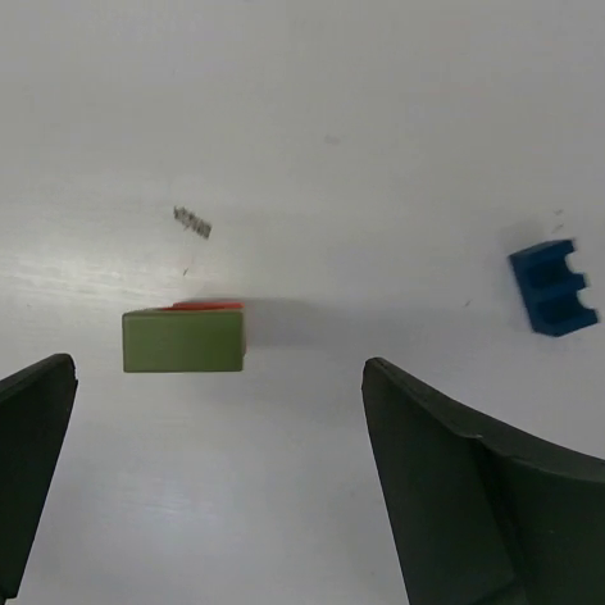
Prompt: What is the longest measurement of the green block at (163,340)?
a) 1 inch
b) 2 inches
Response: b

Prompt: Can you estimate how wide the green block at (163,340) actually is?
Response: 1 inch

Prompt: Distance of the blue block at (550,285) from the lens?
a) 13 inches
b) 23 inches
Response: a

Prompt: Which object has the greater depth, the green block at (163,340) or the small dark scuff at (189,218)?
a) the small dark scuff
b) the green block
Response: a

